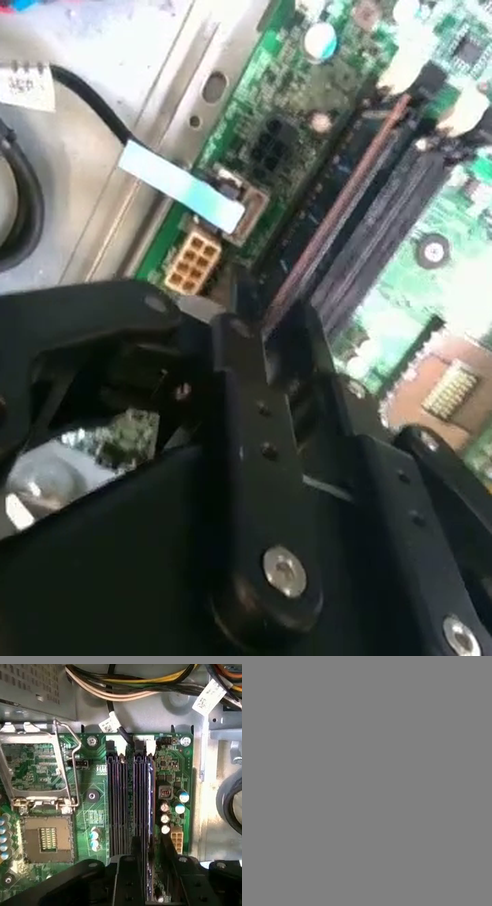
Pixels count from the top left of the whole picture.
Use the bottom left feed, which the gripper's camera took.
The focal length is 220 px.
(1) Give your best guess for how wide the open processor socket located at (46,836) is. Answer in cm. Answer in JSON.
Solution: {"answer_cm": 4.0}
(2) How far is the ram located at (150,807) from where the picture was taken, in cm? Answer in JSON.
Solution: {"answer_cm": 16.3}
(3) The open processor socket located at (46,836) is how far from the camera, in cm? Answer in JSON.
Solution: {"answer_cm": 17.9}
